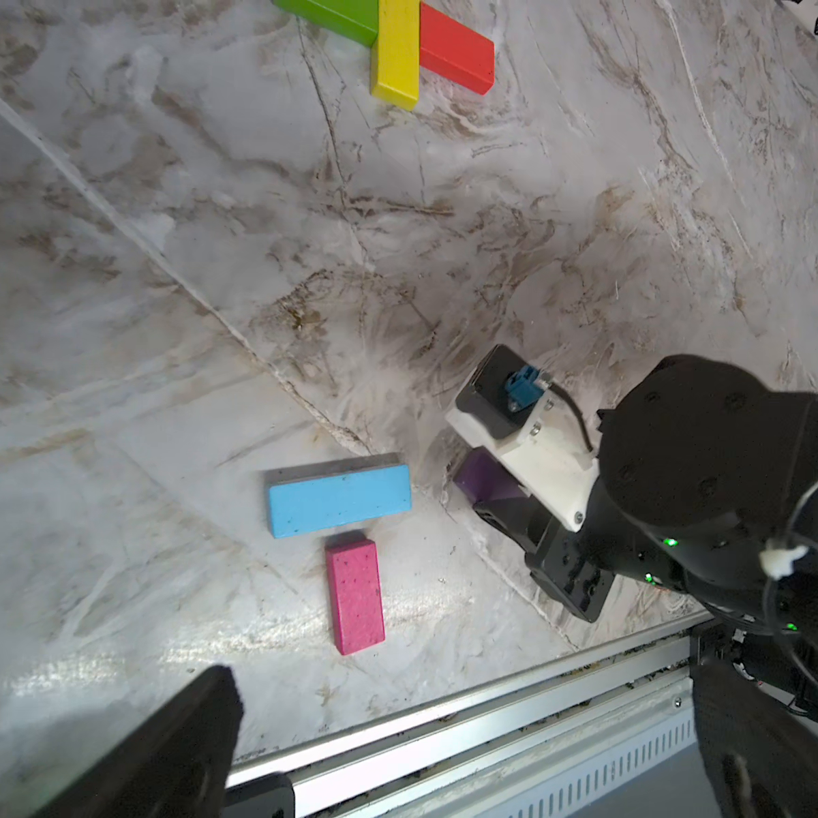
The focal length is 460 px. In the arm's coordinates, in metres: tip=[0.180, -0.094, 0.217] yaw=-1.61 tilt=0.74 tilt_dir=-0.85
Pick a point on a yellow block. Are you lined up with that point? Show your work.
Yellow block: at (395, 52)
Spot straight below the gripper: (274, 525)
Error right in the picture ~ 0.069 m
Error up in the picture ~ 0.276 m
Picture right, in the arm's axes = (cos(yaw), sin(yaw)) = (cos(-1.61), sin(-1.61)) = (-0.039, -0.999)
Picture up, in the arm's axes = (-sin(yaw), cos(yaw)) = (0.999, -0.039)
Move = error right * picture right + error up * picture up = 0.069 * (-0.039, -0.999) + 0.276 * (0.999, -0.039) = (0.273, -0.080) m
Target = tip + move = (0.180, -0.094) + (0.273, -0.080) = (0.453, -0.174) m
Distance to move = sqrt(0.273**2 + (-0.080)**2) = 0.284 m
Lined up (within 0.02 m)? 0.284 >= 0.02, so no
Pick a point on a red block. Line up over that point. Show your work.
Red block: at (458, 58)
Spot straight below the gripper: (274, 525)
Error right in the picture ~ 0.117 m
Error up in the picture ~ 0.292 m
Picture right, in the arm's axes = (cos(yaw), sin(yaw)) = (cos(-1.61), sin(-1.61)) = (-0.039, -0.999)
Picture up, in the arm's axes = (-sin(yaw), cos(yaw)) = (0.999, -0.039)
Move = error right * picture right + error up * picture up = 0.117 * (-0.039, -0.999) + 0.292 * (0.999, -0.039) = (0.287, -0.128) m
Target = tip + move = (0.180, -0.094) + (0.287, -0.128) = (0.467, -0.222) m
Distance to move = sqrt(0.287**2 + (-0.128)**2) = 0.314 m
Lined up to begin with (within 0.02 m)? 0.314 >= 0.02, so no
